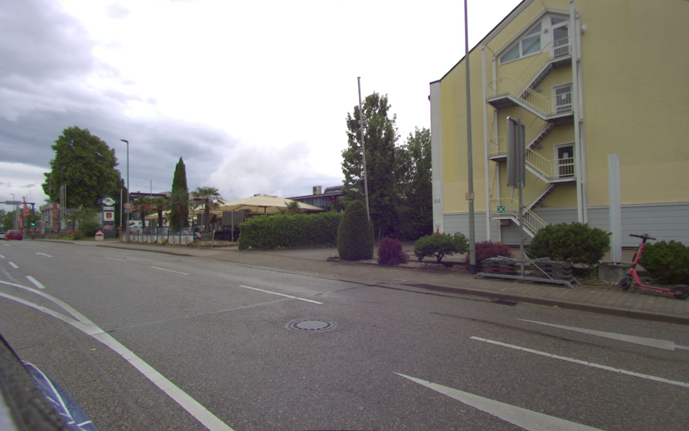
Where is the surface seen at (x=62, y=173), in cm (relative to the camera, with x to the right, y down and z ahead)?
(-4521, -650, 5861)

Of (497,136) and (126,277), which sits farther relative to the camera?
(497,136)

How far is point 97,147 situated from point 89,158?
3.82 meters

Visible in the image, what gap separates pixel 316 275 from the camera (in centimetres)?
1186

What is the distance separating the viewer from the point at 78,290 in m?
8.53

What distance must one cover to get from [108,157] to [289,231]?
58.1 meters

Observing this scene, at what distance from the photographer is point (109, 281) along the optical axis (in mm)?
9938

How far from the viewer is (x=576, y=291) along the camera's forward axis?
25.9ft

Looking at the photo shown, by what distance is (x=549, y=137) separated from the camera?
19.8 metres

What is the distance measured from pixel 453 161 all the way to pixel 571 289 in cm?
1631

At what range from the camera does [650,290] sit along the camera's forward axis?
23.7 ft

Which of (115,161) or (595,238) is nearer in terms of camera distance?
(595,238)

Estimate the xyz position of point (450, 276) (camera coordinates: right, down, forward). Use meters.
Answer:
(3.25, 1.75, 10.46)

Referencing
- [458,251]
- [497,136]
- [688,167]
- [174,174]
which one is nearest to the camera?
[458,251]

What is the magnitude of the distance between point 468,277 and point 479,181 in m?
13.7

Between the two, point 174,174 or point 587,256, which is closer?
point 587,256

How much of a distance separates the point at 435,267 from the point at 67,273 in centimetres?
1235

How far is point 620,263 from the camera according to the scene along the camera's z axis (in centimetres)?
833

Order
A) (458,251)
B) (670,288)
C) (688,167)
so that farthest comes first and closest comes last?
(688,167), (458,251), (670,288)

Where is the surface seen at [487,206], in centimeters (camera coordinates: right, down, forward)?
(831, -41, 2002)

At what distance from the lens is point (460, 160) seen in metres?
23.1

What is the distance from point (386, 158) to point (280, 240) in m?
10.6

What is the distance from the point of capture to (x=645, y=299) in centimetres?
712
